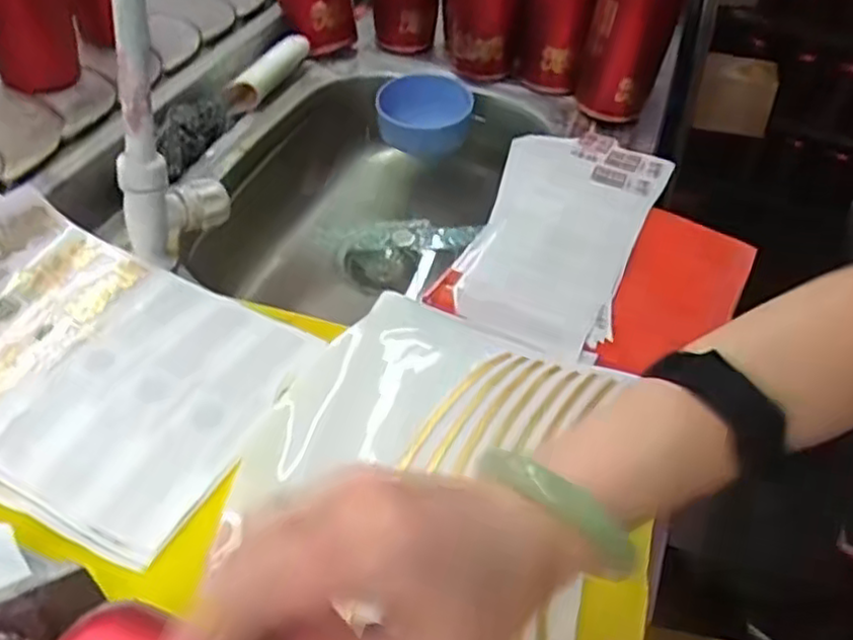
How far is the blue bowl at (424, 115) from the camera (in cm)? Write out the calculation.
Endpoints: (375, 105), (474, 105)
Actual size ≈ 11.5 cm
Apparent size = 474 - 375 = 99 px
Focal length ≈ 700 px
Distance = focal length · actual size / apparent size = 700 · 11.5 / 99 = 81.3 cm
